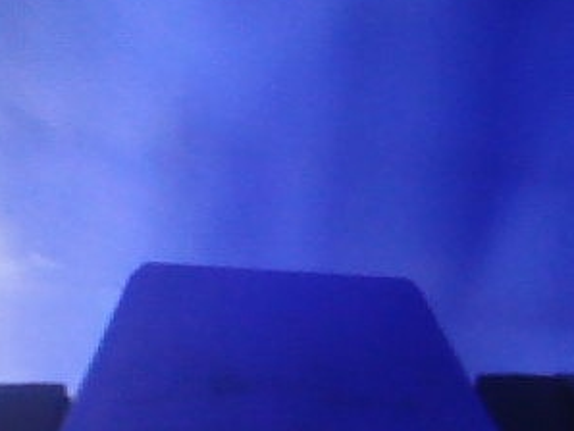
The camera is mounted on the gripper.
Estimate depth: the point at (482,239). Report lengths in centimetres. Its depth is about 17.8 centimetres.
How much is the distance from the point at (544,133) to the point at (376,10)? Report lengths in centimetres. approx 3.8 centimetres
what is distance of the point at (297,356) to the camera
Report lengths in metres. The point at (297,356) sits about 0.098 metres away.
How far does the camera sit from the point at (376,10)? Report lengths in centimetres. It's about 16.9 centimetres away.
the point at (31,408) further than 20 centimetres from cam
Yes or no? no
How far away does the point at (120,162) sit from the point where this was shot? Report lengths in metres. 0.170 metres from the camera.
